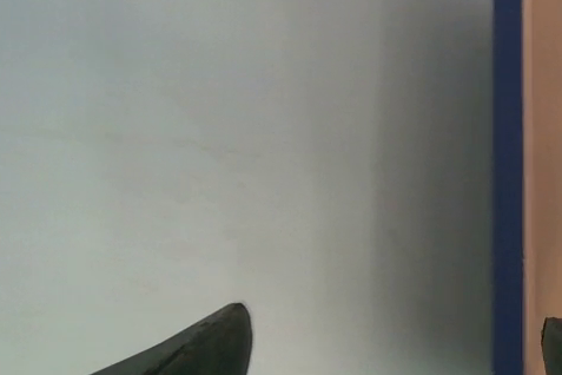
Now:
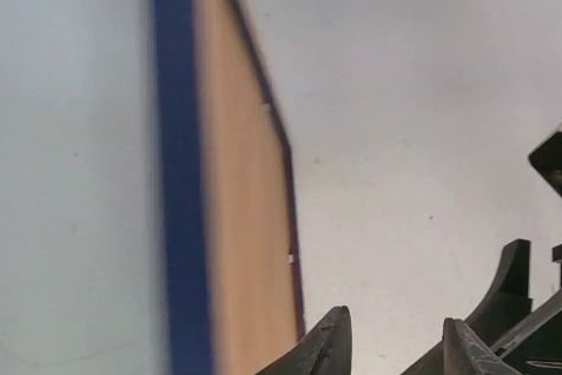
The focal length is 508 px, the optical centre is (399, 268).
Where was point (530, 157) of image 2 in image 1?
moved
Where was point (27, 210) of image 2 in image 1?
out of view
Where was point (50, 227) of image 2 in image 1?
out of view
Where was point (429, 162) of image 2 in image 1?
hidden
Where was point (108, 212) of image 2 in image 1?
out of view
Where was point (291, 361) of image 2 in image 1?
on the gripper
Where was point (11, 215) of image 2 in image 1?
out of view
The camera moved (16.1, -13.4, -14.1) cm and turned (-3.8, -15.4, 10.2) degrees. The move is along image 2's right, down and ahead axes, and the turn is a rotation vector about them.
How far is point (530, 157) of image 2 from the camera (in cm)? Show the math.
In image 1: it moved, so can't triangulate
Depth by eye ~ 28.5 cm
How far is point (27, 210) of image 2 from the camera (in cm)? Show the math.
In image 1: out of view, so can't triangulate
Depth by eye ~ 42.6 cm
